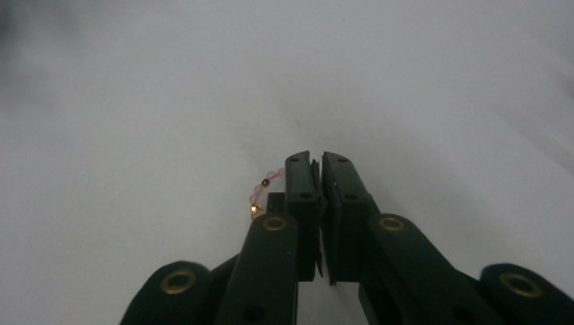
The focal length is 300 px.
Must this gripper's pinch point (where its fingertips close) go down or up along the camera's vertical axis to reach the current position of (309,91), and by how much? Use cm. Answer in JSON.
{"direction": "up", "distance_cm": 4.4}

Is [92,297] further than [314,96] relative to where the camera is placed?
No

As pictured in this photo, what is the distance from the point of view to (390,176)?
131 mm

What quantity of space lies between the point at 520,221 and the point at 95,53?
0.231 meters

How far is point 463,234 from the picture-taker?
0.390ft

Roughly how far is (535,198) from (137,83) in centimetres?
20.0

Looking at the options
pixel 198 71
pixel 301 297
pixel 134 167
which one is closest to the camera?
pixel 301 297

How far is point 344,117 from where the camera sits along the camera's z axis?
0.147 metres

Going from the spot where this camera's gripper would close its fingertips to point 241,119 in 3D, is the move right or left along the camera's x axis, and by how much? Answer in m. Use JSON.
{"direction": "left", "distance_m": 0.031}

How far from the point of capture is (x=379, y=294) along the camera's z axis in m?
0.066

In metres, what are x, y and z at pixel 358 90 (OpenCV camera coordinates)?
(0.038, -0.038, 0.155)

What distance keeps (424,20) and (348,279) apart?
16.9cm

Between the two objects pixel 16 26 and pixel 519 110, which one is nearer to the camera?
pixel 519 110

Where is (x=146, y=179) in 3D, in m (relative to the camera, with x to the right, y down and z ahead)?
(-0.063, 0.008, 0.132)

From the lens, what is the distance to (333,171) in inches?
3.53

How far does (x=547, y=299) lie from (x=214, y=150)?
122 millimetres

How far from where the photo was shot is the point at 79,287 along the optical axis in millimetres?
112

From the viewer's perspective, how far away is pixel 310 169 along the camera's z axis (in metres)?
0.095

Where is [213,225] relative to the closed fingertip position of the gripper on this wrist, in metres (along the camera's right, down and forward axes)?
(-0.039, 0.020, 0.010)

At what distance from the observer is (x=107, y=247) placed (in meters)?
0.119

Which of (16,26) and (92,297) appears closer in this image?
(92,297)

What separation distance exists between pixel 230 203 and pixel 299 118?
0.177 ft

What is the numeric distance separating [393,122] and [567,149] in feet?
0.263

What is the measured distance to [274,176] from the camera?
0.132 metres

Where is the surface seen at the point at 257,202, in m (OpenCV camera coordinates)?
(-0.012, 0.017, 0.126)

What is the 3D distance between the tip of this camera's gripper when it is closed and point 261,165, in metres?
0.030

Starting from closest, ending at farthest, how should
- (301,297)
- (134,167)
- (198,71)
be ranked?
(301,297) < (134,167) < (198,71)
